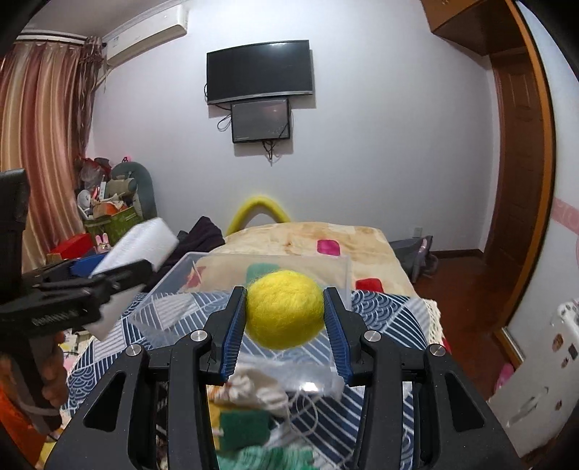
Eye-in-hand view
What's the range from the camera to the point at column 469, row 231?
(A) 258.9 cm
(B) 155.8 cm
B
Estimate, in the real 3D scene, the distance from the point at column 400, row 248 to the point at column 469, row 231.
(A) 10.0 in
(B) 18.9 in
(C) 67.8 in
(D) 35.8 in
D
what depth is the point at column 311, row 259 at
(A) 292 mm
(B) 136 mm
A
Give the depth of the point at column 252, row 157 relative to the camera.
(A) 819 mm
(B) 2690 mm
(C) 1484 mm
C
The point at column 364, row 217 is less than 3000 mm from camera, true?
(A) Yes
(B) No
A
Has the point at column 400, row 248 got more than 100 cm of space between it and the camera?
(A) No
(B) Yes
B
